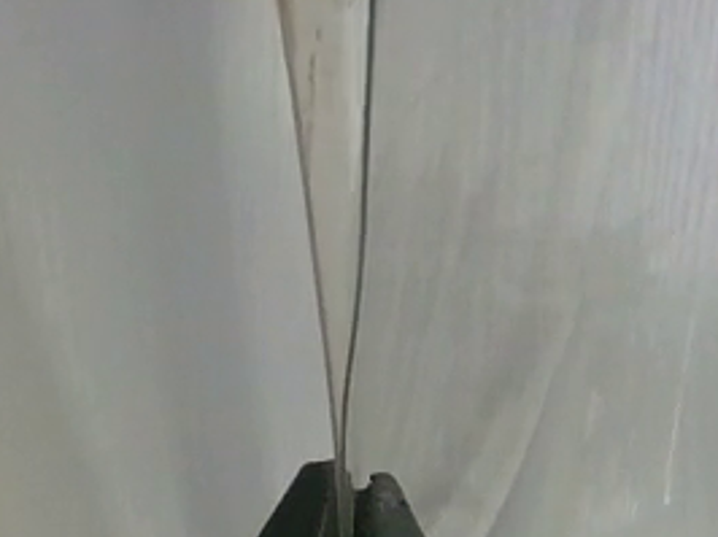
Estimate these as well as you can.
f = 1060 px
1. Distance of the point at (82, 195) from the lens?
around 271 mm
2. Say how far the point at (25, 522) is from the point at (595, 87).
around 209 mm
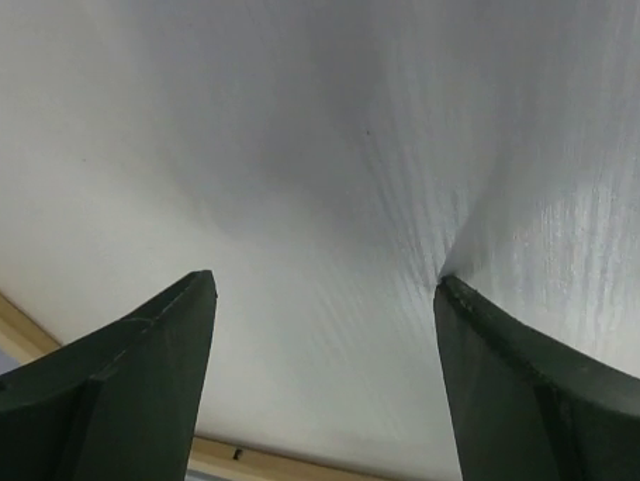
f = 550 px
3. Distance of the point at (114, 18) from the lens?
around 114 mm
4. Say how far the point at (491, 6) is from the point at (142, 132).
around 90 mm
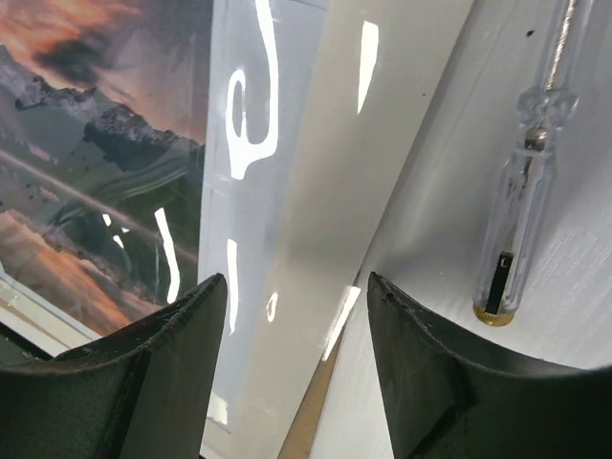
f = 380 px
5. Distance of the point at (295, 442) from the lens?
around 240 mm
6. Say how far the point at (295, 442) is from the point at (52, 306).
around 231 mm
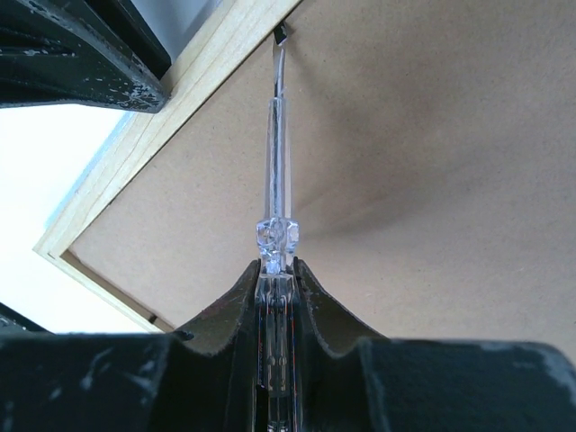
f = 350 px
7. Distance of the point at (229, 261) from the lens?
around 190 mm
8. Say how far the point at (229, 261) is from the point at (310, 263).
around 45 mm
